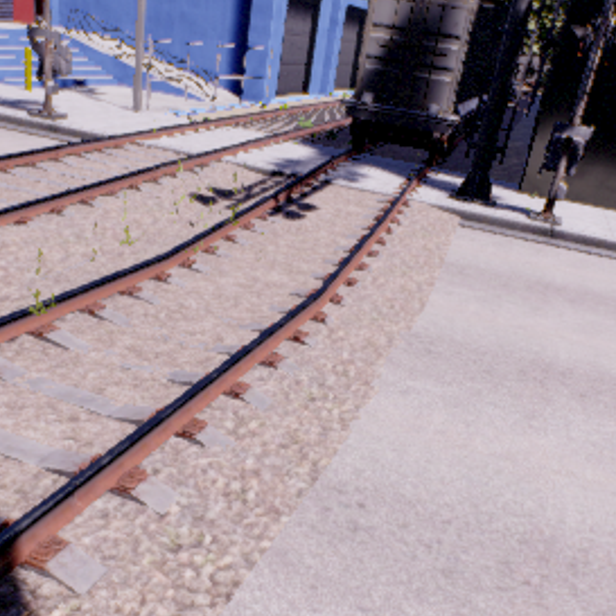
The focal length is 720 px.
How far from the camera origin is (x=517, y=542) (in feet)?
17.2

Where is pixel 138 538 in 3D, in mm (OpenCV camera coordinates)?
(-1074, 1474, 4424)

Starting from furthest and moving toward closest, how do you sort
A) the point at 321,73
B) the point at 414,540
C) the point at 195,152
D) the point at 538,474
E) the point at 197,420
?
the point at 321,73
the point at 195,152
the point at 538,474
the point at 197,420
the point at 414,540

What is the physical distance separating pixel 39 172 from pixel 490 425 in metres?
9.87

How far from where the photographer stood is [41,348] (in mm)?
6788

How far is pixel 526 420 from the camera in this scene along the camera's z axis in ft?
23.6

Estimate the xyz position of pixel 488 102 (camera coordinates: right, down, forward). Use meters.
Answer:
(3.88, -4.31, 16.20)

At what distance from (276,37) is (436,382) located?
25.8 metres

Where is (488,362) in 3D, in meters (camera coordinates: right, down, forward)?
(2.12, 0.68, 8.51)

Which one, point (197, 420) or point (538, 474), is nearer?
point (197, 420)

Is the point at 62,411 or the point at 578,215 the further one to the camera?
the point at 578,215

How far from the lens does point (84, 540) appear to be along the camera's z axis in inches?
168

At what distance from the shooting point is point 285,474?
5.54 metres

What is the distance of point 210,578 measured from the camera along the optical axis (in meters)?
4.30

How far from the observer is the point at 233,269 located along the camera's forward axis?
32.7ft

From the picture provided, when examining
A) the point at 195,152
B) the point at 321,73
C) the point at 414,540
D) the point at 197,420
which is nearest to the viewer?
the point at 414,540

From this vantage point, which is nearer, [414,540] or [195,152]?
[414,540]

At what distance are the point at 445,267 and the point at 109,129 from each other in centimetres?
1021

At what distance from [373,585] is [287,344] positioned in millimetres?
3602

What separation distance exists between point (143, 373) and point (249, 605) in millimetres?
2917

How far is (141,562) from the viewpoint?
167 inches

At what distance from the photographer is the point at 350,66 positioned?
154ft

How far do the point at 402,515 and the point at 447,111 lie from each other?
15.0 metres
